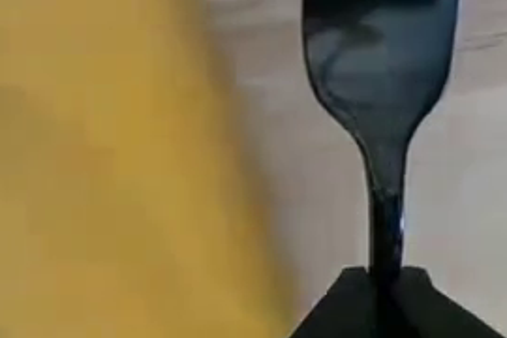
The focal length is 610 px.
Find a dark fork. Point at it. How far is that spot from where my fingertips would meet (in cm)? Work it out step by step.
Where the fingertips would meet: pixel (358, 295), depth ≈ 11.0 cm
Dark fork: pixel (378, 15), depth ≈ 10.3 cm
Forward = object depth - fingertip depth = 10.3 - 11.0 = -0.7 cm
Right of the fingertips ≈ 0.3 cm
Down from the fingertips ≈ -4.8 cm
Straight-line distance = √(forward² + right² + down²) = √((-0.7)² + 0.3² + (-4.8)²) = 4.9 cm
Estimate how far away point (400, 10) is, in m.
0.103
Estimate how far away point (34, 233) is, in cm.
19.8
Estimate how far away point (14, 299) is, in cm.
21.2
